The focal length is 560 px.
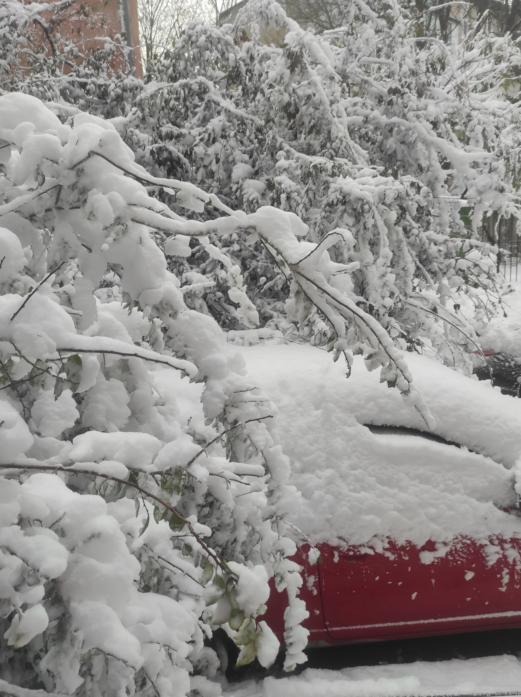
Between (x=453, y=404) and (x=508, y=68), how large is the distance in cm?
670

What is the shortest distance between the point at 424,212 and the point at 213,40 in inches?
92.8

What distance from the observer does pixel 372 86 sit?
504 centimetres

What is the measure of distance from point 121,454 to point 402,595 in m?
1.78

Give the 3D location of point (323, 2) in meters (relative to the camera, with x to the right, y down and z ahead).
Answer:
(1.61, -8.91, 14.47)

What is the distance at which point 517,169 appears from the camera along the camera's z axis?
7109 mm

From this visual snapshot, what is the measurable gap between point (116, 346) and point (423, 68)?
498cm

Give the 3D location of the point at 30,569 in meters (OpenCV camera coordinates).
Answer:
(-0.38, 0.36, 0.93)

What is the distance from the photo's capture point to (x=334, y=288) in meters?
1.38

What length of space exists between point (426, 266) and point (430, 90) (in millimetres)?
1743

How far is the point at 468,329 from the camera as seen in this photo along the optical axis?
4.89 meters

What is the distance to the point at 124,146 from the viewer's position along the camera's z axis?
1303 millimetres

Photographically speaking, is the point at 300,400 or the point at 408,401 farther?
the point at 300,400

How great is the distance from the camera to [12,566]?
92 centimetres

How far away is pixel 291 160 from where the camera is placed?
433 cm

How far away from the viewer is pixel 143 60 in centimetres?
691

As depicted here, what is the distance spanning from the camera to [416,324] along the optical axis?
468 centimetres

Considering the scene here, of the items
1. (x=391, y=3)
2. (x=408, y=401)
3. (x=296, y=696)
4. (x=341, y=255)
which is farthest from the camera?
(x=391, y=3)

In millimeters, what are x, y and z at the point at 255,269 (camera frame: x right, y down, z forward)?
(-42, -664, 4726)

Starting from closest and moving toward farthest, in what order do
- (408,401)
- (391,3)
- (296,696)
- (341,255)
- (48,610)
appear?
(48,610) → (408,401) → (296,696) → (341,255) → (391,3)

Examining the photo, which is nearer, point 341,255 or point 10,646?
point 10,646

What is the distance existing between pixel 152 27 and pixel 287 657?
20.8 meters

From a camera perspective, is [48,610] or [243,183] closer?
[48,610]
